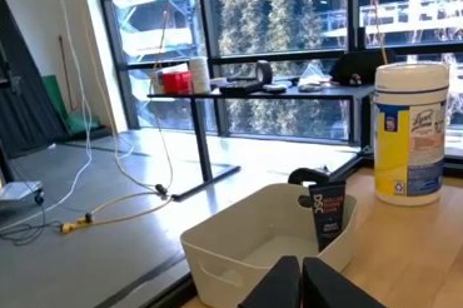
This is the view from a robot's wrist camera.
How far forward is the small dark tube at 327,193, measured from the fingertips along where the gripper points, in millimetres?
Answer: About 367 mm, forward only.
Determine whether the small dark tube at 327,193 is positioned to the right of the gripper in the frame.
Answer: yep
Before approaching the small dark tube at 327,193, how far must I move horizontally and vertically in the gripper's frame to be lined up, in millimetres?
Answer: The gripper should go 69 mm to the right and 100 mm down.
